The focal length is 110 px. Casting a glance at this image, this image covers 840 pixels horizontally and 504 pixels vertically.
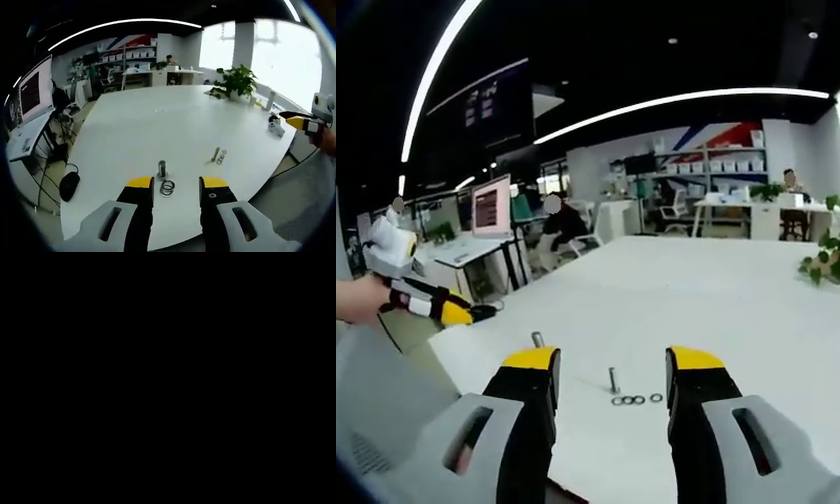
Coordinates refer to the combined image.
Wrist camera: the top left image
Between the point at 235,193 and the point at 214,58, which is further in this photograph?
the point at 214,58

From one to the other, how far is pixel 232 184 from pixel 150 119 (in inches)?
18.06

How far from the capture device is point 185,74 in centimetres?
333.9

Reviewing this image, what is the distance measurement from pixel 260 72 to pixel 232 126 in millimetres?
2292

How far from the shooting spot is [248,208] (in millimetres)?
45

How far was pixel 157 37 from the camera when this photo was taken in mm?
3903

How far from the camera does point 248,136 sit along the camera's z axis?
0.468 m

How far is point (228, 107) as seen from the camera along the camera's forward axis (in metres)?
0.749

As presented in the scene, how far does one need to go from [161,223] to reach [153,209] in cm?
4.0

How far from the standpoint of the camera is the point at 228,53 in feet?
7.835

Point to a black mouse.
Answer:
(69,184)

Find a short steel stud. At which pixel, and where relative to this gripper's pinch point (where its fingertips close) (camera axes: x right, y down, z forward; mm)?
(161, 168), offset (-29, 47, 128)

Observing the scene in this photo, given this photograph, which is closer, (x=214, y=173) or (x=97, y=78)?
(x=214, y=173)

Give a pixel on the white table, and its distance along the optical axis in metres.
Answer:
[157,126], 0.494 metres

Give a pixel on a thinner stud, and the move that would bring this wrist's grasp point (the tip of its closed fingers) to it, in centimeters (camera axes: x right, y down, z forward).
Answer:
(215, 154), offset (12.9, 3.3, 20.3)

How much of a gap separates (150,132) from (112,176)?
0.239m

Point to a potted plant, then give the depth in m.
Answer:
(236, 81), 0.781 m

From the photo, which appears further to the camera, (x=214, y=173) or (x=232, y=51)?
(x=232, y=51)

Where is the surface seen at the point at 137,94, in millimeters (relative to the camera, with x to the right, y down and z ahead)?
(-318, -277, 863)

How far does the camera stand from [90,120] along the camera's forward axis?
0.512 meters

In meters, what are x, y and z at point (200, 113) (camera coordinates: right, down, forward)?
(0.146, -0.082, 0.623)

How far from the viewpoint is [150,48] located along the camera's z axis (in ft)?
13.475
